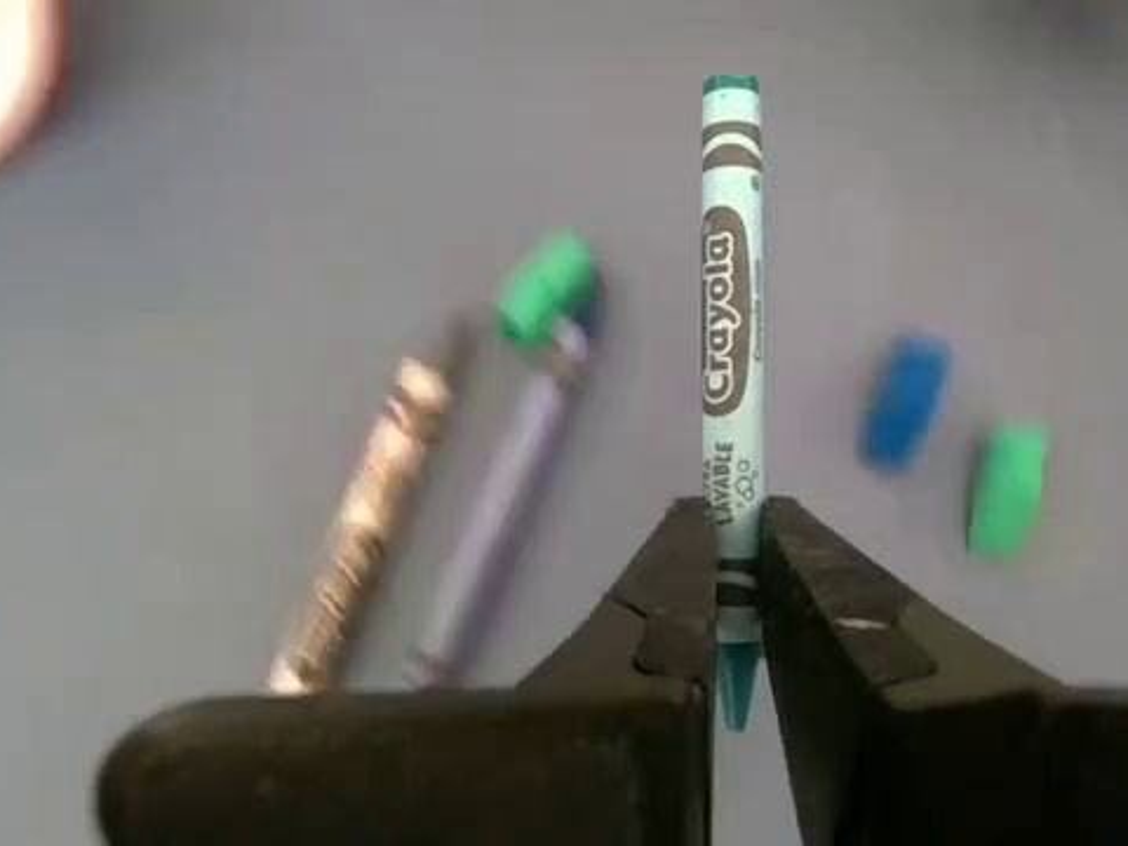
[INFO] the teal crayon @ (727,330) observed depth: 0.105 m
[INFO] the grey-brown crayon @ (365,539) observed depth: 0.141 m
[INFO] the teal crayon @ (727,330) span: 0.090 m
